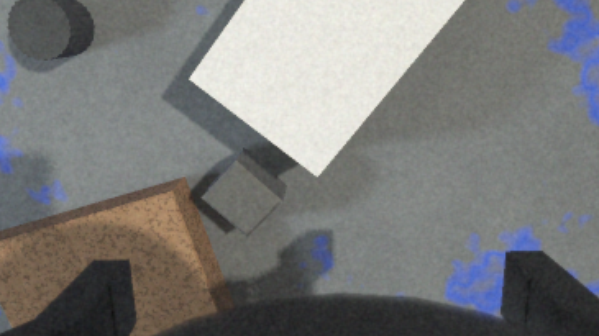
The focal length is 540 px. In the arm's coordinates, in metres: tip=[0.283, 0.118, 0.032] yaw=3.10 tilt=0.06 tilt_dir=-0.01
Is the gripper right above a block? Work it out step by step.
Block: at (245, 192)
Spot straight below the gripper: (323, 178)
Offset right in the image ≈ -0.030 m
Offset up in the image ≈ 0.002 m
Image right, in the arm's axes = (cos(yaw), sin(yaw)) = (cos(3.10), sin(3.10)) = (-0.999, 0.042)
Image up, in the arm's axes = (-sin(yaw), cos(yaw)) = (-0.042, -0.999)
Move = offset right × image right + offset up × image up = -0.030 × (-0.999, 0.042) + 0.002 × (-0.042, -0.999) = (0.030, -0.003) m
New position = tip + move = (0.283, 0.118) + (0.030, -0.003) = (0.313, 0.115) m
Length of the move = √(0.030² + (-0.003)²) = 0.030 m
Lined up (within 0.02 m)? 0.030 ≥ 0.02, so no
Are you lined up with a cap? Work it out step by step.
Cap: at (50, 26)
Spot straight below the gripper: (323, 178)
Offset right in the image ≈ -0.099 m
Offset up in the image ≈ 0.066 m
Image right, in the arm's axes = (cos(yaw), sin(yaw)) = (cos(3.10), sin(3.10)) = (-0.999, 0.042)
Image up, in the arm's axes = (-sin(yaw), cos(yaw)) = (-0.042, -0.999)
Move = offset right × image right + offset up × image up = -0.099 × (-0.999, 0.042) + 0.066 × (-0.042, -0.999) = (0.096, -0.070) m
New position = tip + move = (0.283, 0.118) + (0.096, -0.070) = (0.379, 0.048) m
Length of the move = √(0.096² + (-0.070)²) = 0.119 m
Lined up (within 0.02 m)? 0.119 ≥ 0.02, so no
